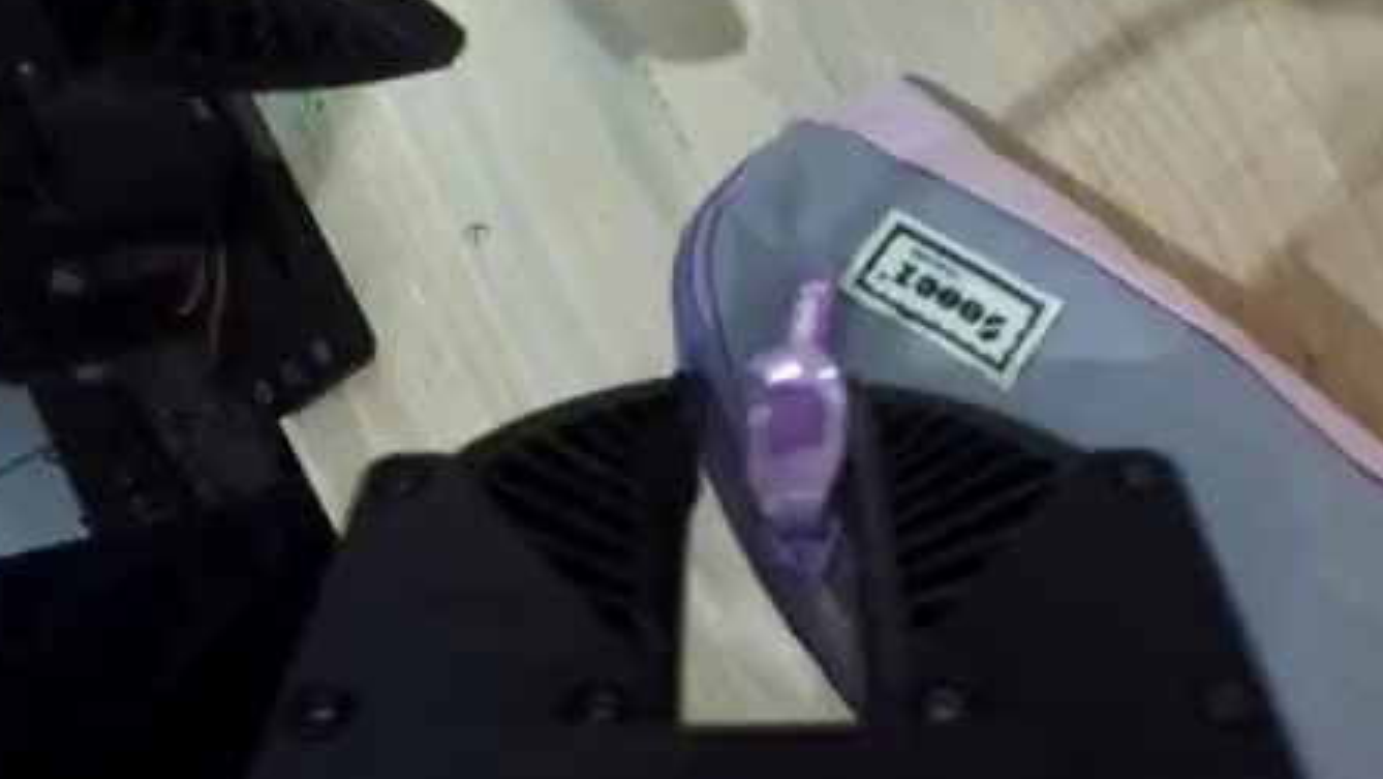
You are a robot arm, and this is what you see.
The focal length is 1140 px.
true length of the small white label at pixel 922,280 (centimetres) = 3.9
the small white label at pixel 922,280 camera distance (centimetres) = 22.3
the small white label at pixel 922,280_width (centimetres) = 1.9
